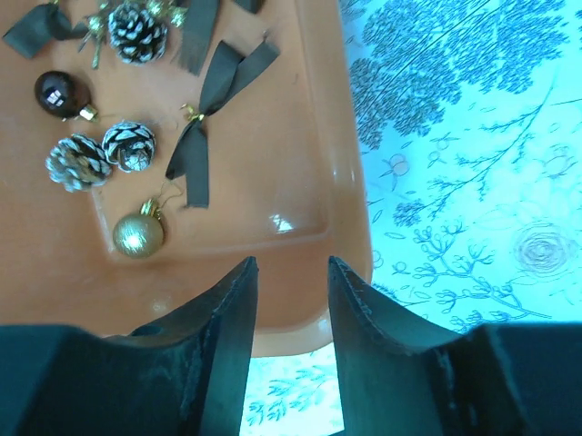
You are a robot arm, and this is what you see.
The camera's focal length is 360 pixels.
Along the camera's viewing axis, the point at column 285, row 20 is 0.25 m out.
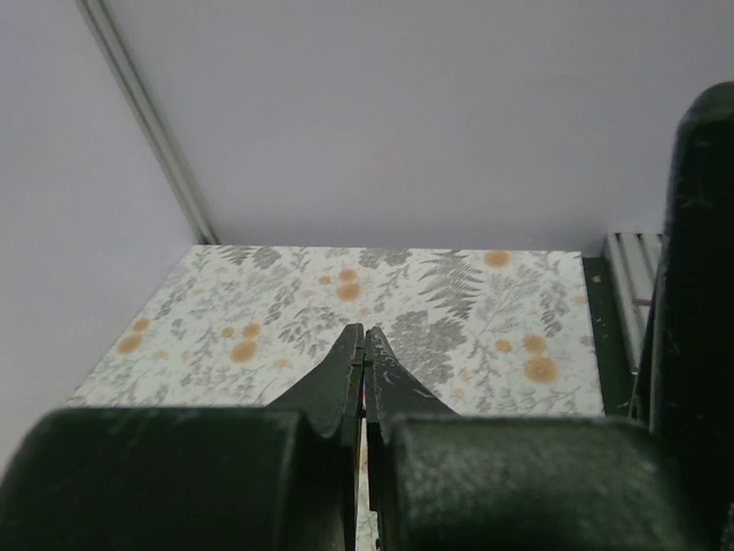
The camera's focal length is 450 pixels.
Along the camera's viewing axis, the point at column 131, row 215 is 0.73 m out.
